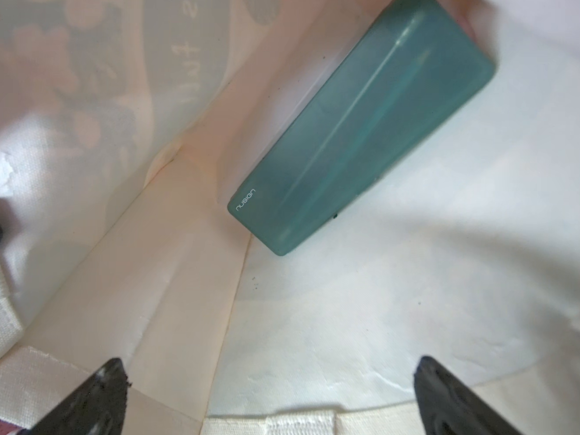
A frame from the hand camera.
need width of the dark green case
Round it. A grasp on the dark green case requires a jaw opening of about 0.07 m.
At what distance from the camera does the dark green case appear? Round it. From where the picture was taken, the dark green case is about 0.18 m away.
